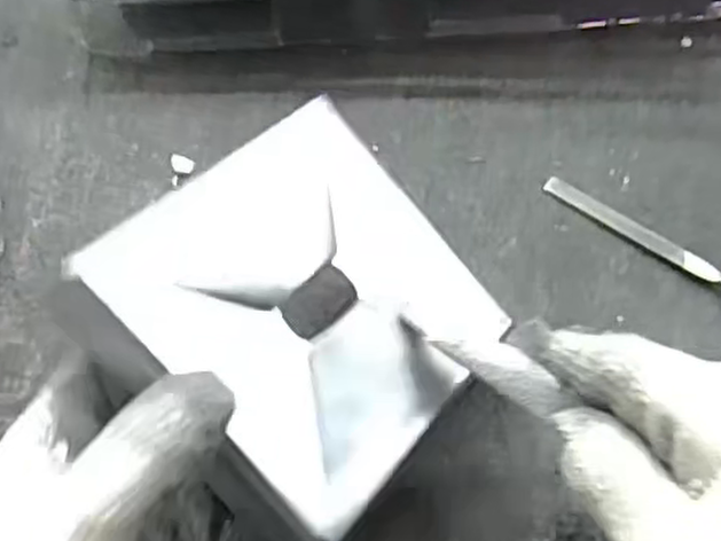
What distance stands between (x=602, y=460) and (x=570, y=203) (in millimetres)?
177

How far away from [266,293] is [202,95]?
19.3cm

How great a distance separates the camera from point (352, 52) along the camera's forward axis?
1.554ft

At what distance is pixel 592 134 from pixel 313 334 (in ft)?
0.674

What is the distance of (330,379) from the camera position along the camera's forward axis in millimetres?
318

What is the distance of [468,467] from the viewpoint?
1.209 ft

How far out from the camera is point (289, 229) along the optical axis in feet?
1.092

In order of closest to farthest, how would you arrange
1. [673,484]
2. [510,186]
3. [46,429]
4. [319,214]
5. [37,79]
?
[673,484], [46,429], [319,214], [510,186], [37,79]

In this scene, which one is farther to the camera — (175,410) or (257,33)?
(257,33)

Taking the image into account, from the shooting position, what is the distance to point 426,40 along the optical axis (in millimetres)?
475

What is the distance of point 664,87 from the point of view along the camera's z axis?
17.79 inches

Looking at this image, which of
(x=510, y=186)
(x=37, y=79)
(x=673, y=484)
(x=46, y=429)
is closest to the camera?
(x=673, y=484)

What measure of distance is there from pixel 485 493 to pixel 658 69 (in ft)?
0.831

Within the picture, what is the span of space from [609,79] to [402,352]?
0.219 meters

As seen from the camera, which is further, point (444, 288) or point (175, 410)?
point (444, 288)

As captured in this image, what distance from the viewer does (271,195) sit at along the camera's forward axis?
13.17 inches

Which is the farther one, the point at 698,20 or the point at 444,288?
the point at 698,20

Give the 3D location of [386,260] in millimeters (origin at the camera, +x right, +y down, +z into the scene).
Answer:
(11, -4, 345)

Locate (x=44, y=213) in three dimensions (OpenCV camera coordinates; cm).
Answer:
(-15.5, -2.8, 44.1)

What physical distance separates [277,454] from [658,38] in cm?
32.2

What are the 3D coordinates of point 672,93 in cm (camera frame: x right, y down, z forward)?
(17.0, -9.7, 45.0)

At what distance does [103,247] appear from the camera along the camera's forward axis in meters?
0.301

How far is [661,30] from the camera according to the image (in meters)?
0.470
